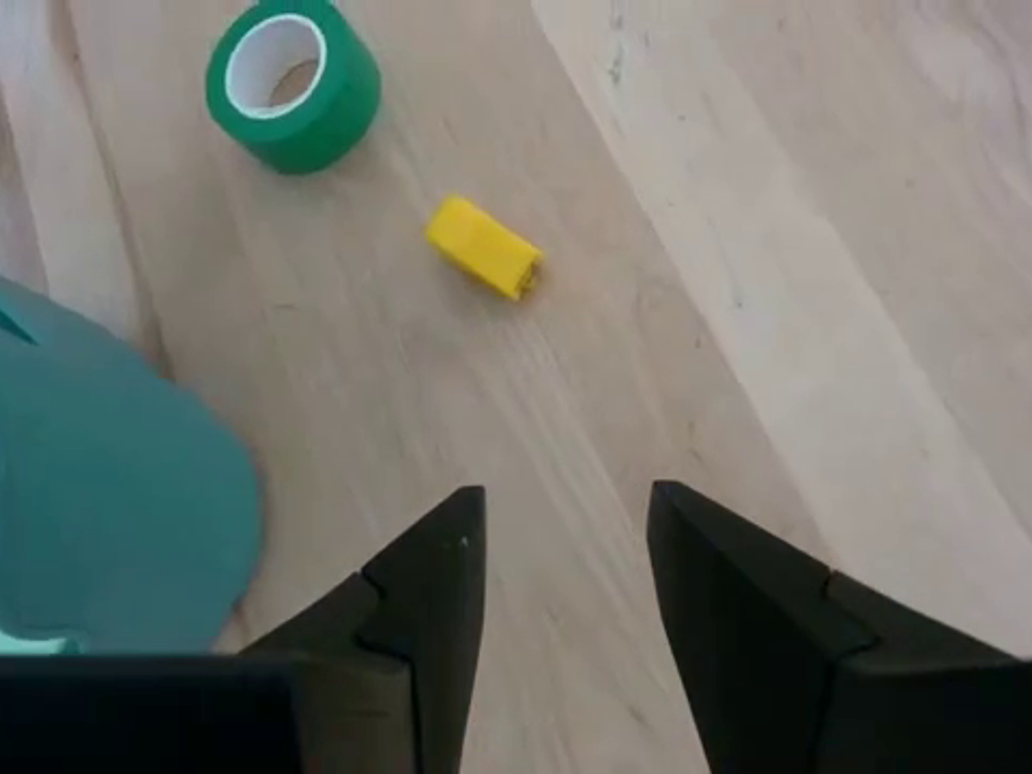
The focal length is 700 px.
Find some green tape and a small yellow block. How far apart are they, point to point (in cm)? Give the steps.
Green tape: pixel (304, 132), depth ≈ 25.0 cm
Small yellow block: pixel (489, 250), depth ≈ 22.3 cm
Offset across the image ≈ 8.3 cm
Depth offset = 25.0 - 22.3 = 2.7 cm
Straight-line distance = √(offset across the image² + depth offset²) = √(8.3² + 2.7²) = 8.7 cm
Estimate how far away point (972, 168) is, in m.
0.203
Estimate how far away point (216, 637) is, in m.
0.237
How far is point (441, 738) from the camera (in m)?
0.070
